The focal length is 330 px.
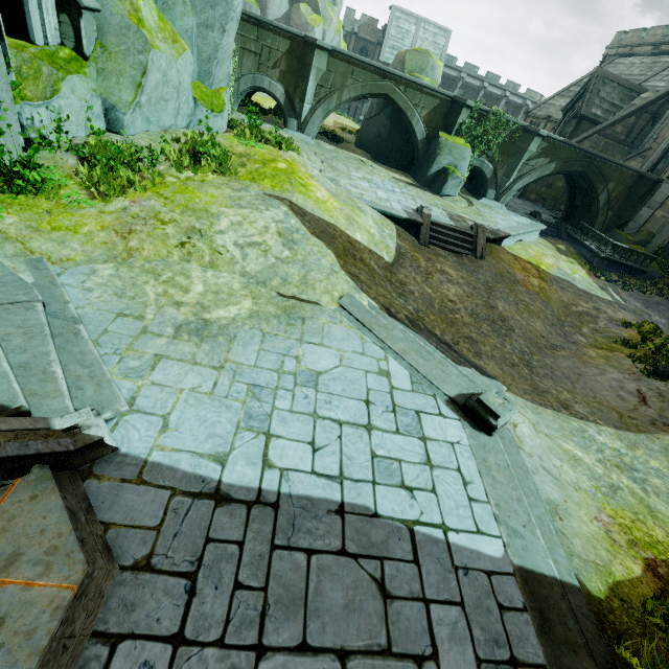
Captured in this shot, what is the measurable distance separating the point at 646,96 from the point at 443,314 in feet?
108

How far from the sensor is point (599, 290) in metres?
20.3

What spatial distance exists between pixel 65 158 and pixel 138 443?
25.4 feet

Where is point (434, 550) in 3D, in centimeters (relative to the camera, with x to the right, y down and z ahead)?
(124, 268, 416)

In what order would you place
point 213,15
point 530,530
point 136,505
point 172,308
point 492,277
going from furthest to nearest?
point 492,277, point 213,15, point 172,308, point 530,530, point 136,505

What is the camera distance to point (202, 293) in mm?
6629

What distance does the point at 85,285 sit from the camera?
582cm

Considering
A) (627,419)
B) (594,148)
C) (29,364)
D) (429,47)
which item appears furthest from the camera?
(429,47)

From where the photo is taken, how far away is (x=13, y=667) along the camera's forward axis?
236 cm

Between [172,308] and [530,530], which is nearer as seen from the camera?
[530,530]

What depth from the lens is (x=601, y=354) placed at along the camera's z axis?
13.0 m

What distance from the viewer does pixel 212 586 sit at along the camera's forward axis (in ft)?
10.7

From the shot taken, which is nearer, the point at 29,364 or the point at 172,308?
the point at 29,364

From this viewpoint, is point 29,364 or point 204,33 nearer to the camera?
point 29,364

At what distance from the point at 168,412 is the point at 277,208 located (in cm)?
653

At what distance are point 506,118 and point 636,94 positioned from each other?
17433mm

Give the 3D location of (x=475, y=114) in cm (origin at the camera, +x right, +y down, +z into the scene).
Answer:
(873, -1367, 2078)

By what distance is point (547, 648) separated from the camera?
12.1 feet

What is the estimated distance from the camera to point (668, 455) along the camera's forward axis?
791cm

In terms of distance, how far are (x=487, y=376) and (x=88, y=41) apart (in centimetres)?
1307

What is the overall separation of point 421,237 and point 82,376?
46.7 ft

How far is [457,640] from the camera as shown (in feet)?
11.5

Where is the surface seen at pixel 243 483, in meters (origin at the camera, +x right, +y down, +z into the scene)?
(-1.12, 1.82, 4.09)
